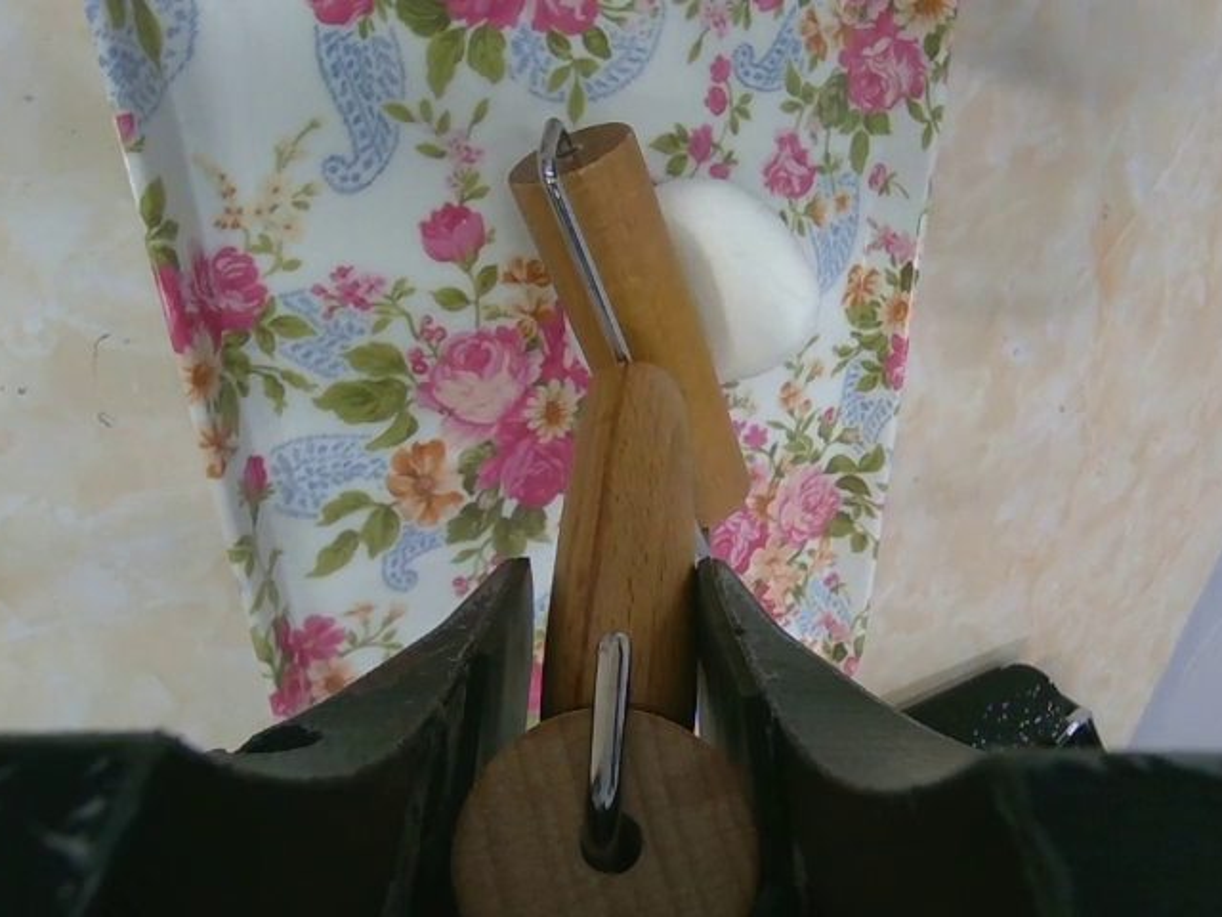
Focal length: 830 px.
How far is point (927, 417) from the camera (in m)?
0.324
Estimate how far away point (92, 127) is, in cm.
16.0
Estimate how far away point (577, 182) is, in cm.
16.8
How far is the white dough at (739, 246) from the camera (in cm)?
21.1
